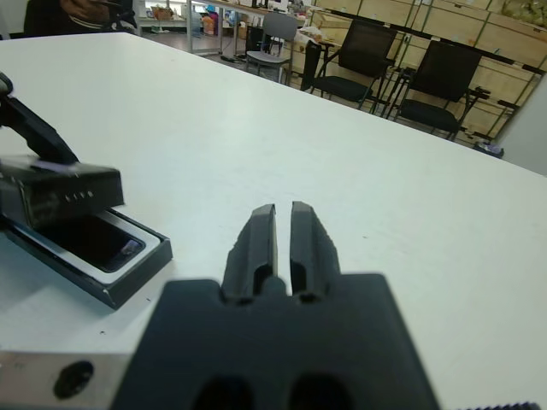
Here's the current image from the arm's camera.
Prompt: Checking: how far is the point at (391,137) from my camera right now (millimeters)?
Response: Measured from the camera, the point at (391,137) is 508mm away.

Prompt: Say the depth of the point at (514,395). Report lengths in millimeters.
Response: The point at (514,395) appears at a camera distance of 152mm.

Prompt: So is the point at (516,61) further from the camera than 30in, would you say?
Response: Yes

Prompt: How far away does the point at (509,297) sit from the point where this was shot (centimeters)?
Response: Along the camera's viewing axis, the point at (509,297) is 21.9cm out.

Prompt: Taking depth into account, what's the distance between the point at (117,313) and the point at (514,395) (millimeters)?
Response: The Euclidean distance from the point at (117,313) to the point at (514,395) measures 250mm.

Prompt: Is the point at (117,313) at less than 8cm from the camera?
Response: No

